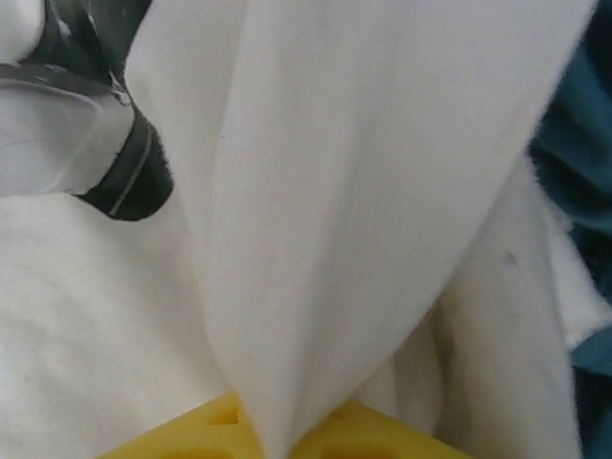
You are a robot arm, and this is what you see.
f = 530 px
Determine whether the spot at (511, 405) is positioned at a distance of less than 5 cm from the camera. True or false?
false
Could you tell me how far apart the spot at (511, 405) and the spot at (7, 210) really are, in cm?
11.5 cm
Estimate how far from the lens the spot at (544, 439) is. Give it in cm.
9.2 cm
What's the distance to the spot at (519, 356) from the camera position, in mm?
94 mm
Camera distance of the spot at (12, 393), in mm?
112 mm
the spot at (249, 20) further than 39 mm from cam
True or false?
true
